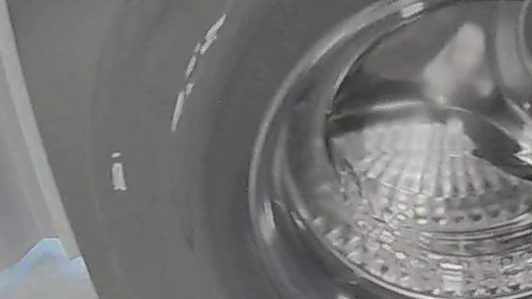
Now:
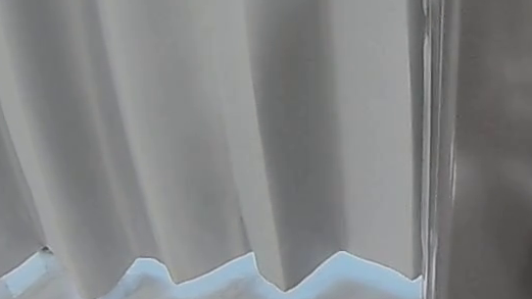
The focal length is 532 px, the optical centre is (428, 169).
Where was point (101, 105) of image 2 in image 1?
[2, 99]
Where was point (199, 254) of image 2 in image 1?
hidden
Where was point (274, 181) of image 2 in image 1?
hidden
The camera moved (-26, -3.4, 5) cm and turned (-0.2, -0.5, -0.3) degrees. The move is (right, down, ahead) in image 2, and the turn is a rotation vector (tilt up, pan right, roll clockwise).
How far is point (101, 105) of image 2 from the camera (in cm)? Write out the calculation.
Match in image 1: (2, 99)
Lens distortion: too large to triangulate
Estimated depth ≈ 79.8 cm
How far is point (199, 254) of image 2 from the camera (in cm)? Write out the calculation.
Match in image 1: hidden, so can't triangulate
Estimated depth ≈ 91.8 cm
